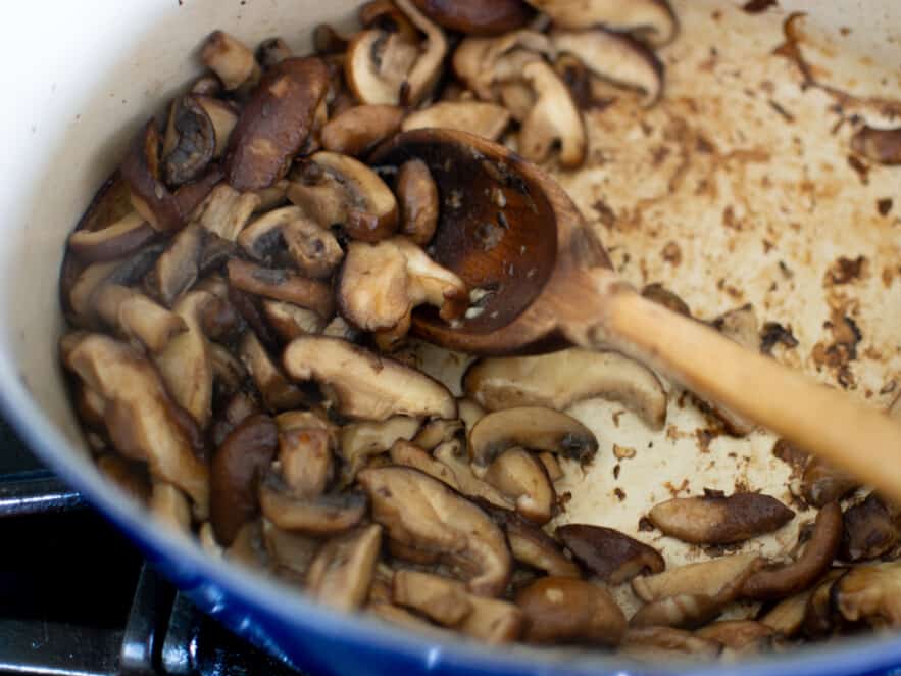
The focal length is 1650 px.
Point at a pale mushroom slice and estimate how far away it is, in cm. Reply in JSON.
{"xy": [567, 382], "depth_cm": 40.7}
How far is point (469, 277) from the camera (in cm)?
40.9
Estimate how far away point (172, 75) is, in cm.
41.0
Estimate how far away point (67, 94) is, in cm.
38.4
